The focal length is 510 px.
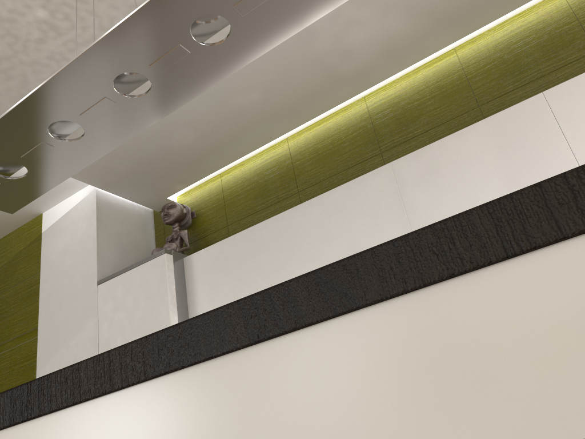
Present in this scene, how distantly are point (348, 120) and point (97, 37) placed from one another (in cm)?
135

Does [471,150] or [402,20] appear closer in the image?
[471,150]

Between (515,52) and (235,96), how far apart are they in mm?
1368

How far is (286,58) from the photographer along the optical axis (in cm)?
239

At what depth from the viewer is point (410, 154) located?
218 centimetres

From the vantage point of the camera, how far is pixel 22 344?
3086 millimetres

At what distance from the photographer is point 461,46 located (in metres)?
2.57

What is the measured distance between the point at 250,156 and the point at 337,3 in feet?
6.24

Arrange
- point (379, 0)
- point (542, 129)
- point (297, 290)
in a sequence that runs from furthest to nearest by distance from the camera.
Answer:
1. point (379, 0)
2. point (542, 129)
3. point (297, 290)

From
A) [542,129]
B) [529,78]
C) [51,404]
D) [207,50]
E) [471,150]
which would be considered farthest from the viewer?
[529,78]

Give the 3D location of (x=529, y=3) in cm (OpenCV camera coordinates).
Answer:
(113, -103, 241)

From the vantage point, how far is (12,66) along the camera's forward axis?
2.14 m

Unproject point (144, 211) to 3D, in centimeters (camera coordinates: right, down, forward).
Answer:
(-100, -5, 344)

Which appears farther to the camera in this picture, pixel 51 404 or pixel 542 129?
pixel 542 129

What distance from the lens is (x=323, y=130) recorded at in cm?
290

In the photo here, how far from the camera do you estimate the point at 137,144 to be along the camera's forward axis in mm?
2771

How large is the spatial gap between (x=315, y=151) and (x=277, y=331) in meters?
2.42

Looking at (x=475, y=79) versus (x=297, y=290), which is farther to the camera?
(x=475, y=79)

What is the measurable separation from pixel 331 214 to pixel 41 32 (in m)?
1.41

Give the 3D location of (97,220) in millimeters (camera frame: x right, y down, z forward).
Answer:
(-1173, 5, 3056)

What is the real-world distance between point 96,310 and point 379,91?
197 centimetres

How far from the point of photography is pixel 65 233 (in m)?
3.18

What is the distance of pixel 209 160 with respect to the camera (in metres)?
3.04
